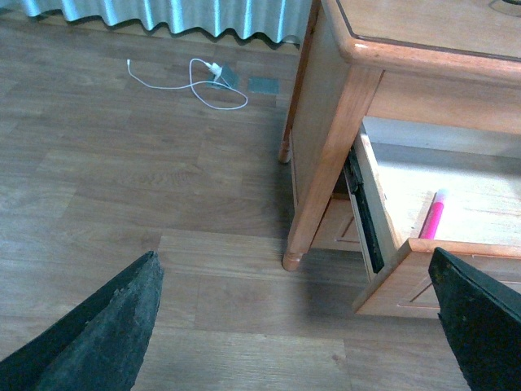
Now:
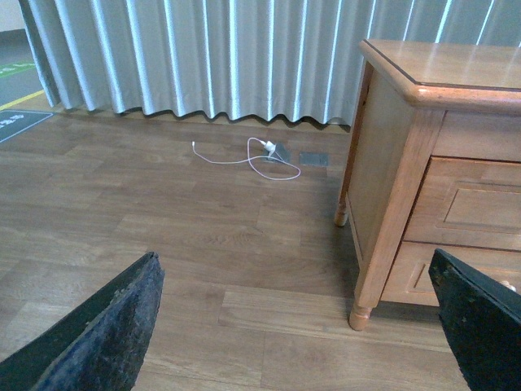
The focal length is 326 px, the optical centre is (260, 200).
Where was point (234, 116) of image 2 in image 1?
[176, 29]
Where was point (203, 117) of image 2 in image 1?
[141, 28]
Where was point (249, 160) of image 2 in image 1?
[192, 85]
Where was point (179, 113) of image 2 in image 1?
[110, 21]
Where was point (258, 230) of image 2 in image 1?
[199, 167]
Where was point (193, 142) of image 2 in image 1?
[128, 61]
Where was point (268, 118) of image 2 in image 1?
[215, 33]
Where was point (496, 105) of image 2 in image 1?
[434, 68]
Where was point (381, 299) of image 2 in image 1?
[311, 246]
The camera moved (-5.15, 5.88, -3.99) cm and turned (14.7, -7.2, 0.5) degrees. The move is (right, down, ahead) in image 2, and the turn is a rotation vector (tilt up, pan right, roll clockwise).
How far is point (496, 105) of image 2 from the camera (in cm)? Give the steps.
Same point in image 1: (434, 68)
Lens distortion: small
Without the rotation = (434, 68) rotated by (-14.7, 7.2, -0.5) degrees = (475, 150)
Disparity in y = 150 - 105 = 45 px
Pixels from centre = 150 - 200 = -50 px
Depth = (focal length * move down - pixels from centre * move ahead) / disparity = (326 * 5.88 - (-50) * (-3.99)) / 45 = (1916.88 - 199.5) / 45 = 1717.38 / 45 = 38.2 cm
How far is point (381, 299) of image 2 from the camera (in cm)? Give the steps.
Same point in image 1: (311, 246)
Lens distortion: small
Without the rotation = (311, 246) rotated by (-14.7, 7.2, -0.5) degrees = (361, 339)
Disparity in y = 339 - 299 = 40 px
Pixels from centre = 339 - 200 = 139 px
Depth = (focal length * move down - pixels from centre * move ahead) / disparity = (326 * 5.88 - 139 * (-3.99)) / 40 = (1916.88 - (-554.61)) / 40 = 2471.49 / 40 = 61.8 cm
